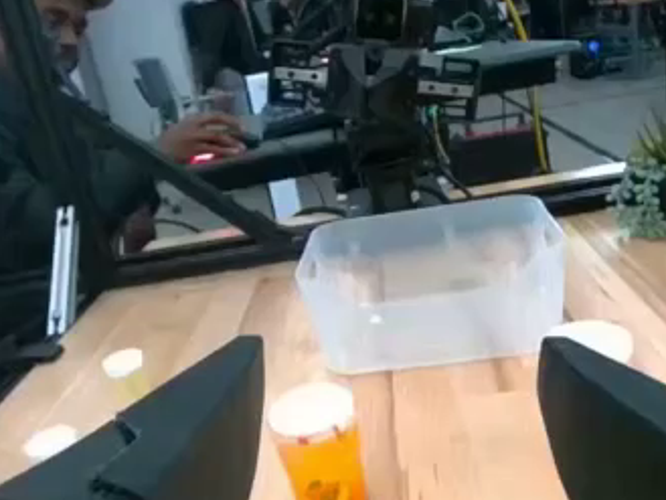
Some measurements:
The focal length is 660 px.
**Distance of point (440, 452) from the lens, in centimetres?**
39.0 centimetres

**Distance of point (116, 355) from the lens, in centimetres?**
59.7 centimetres

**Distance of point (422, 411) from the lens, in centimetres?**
43.2 centimetres

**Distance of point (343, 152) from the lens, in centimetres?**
72.7 centimetres

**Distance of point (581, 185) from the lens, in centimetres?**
78.3 centimetres

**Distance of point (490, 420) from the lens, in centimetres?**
41.1 centimetres

